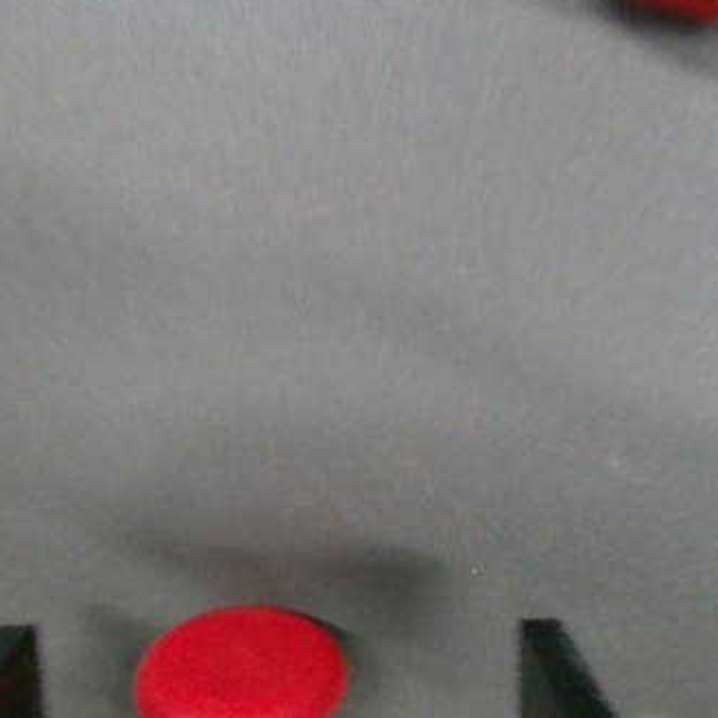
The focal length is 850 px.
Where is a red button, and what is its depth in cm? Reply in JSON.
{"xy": [238, 679], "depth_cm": 14.8}
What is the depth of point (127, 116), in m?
0.157
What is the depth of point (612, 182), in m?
0.154
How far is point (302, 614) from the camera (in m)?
0.176
